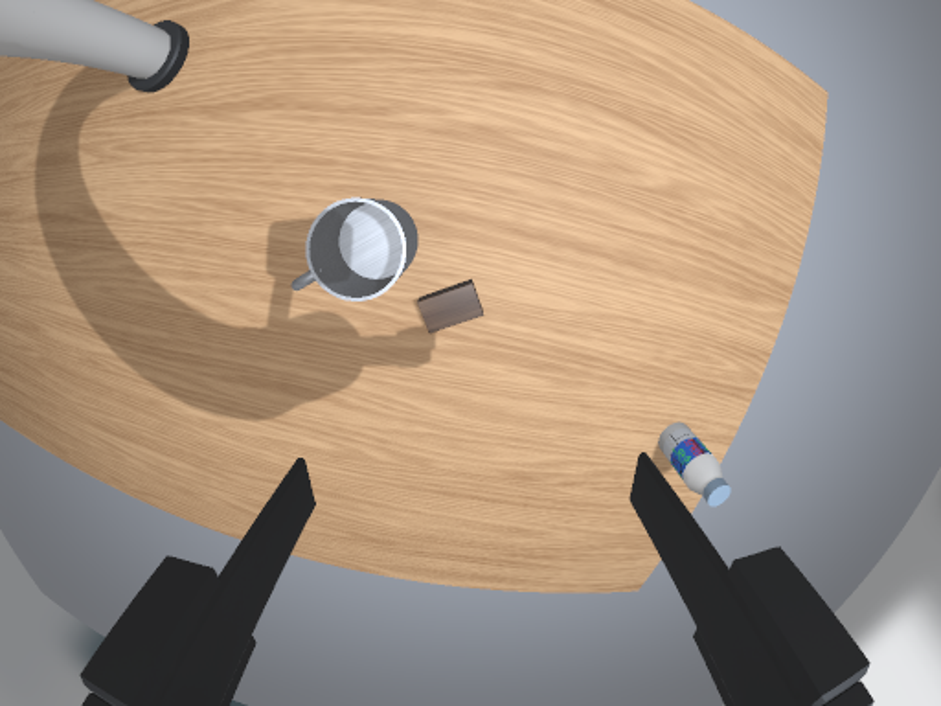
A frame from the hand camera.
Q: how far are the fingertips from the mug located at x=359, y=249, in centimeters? 31.0 centimeters
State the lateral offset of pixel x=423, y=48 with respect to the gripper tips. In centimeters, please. left: 4.4 centimeters
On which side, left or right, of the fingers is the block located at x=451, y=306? left
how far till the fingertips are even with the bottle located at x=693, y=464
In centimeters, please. 23.3 centimeters
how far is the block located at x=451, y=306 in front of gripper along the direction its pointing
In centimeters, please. 27.1 centimeters
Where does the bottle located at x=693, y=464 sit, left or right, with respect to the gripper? right
